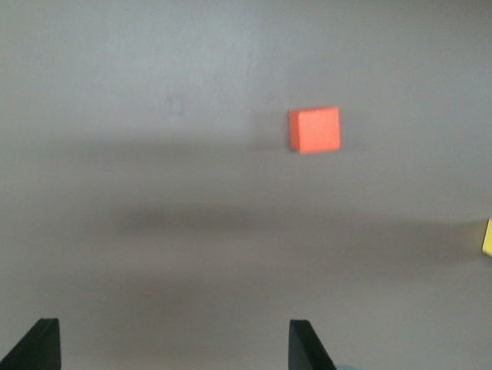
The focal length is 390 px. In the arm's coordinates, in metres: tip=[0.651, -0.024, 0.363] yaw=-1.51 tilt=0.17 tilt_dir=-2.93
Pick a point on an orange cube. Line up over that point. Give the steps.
Orange cube: pixel (313, 127)
Spot straight below the gripper: (185, 159)
Gap right in the image: about 0.158 m
Gap up in the image: about 0.045 m
Image right, in the arm's axes = (cos(yaw), sin(yaw)) = (cos(-1.51), sin(-1.51)) = (0.061, -0.998)
Image up, in the arm's axes = (-sin(yaw), cos(yaw)) = (0.998, 0.061)
Move = gap right * image right + gap up * image up = 0.158 * (0.061, -0.998) + 0.045 * (0.998, 0.061) = (0.055, -0.155) m
Target = tip + move = (0.651, -0.024) + (0.055, -0.155) = (0.706, -0.179) m
Length of the move = sqrt(0.055^2 + (-0.155)^2) = 0.164 m
Lined up before moving (within 0.02 m)? 0.164 >= 0.02, so no
